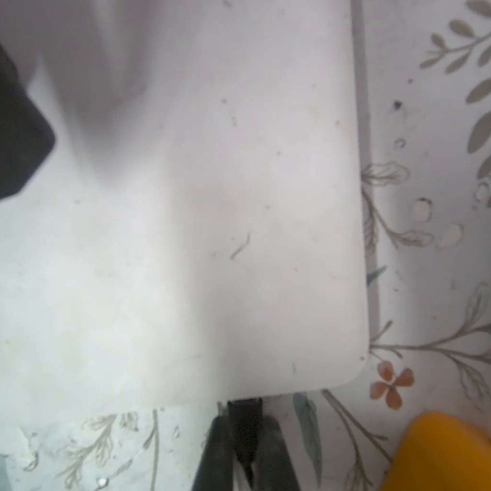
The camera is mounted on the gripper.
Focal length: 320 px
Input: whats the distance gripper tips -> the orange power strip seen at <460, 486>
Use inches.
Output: 2.2
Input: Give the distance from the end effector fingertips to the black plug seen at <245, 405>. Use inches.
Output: 0.3
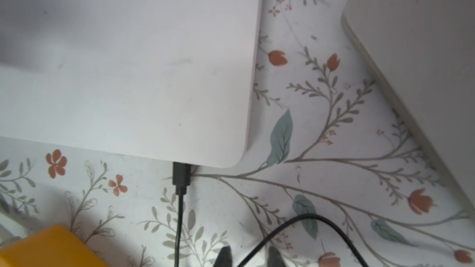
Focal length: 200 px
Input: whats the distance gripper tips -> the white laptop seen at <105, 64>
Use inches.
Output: 4.7
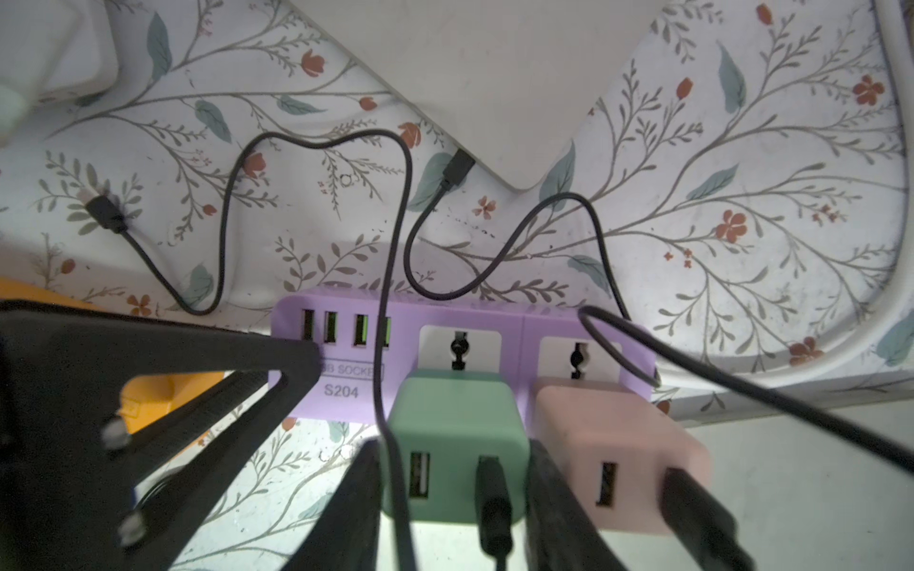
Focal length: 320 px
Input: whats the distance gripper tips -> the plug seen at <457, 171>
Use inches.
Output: 4.5
